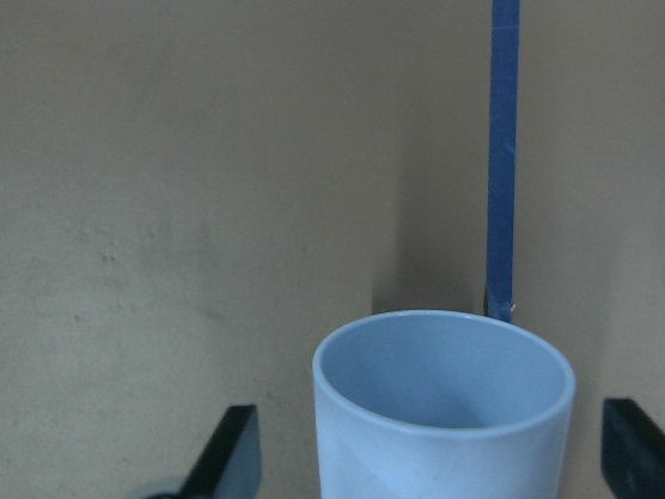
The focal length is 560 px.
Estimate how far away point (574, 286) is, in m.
0.21
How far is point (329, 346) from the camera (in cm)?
18.0
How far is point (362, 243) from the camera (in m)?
0.20
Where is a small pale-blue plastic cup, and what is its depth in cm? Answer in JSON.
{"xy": [439, 403], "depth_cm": 19.8}
